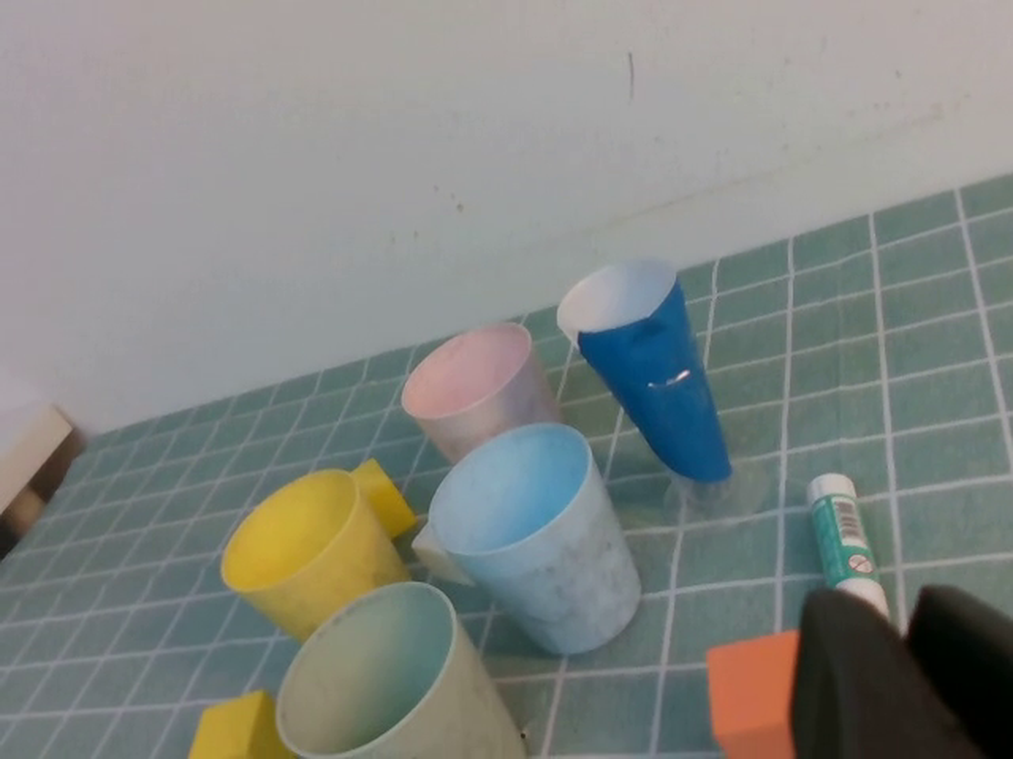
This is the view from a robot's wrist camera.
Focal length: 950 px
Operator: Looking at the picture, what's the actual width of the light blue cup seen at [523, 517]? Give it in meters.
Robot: 0.096
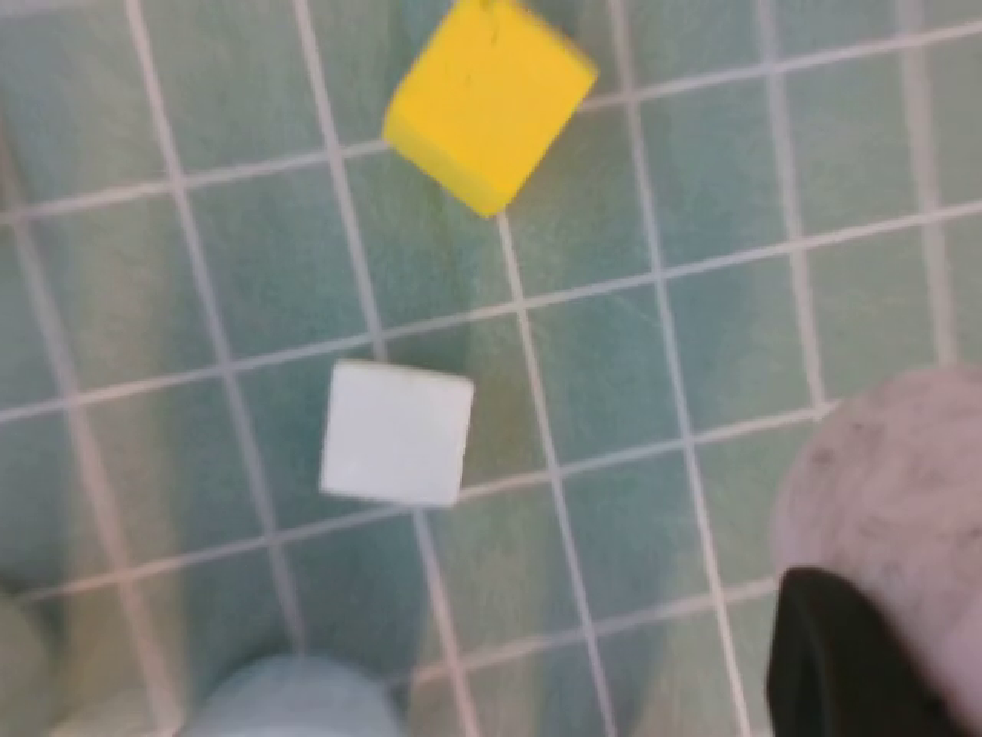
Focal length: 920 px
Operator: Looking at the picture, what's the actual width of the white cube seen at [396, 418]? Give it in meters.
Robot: 0.033
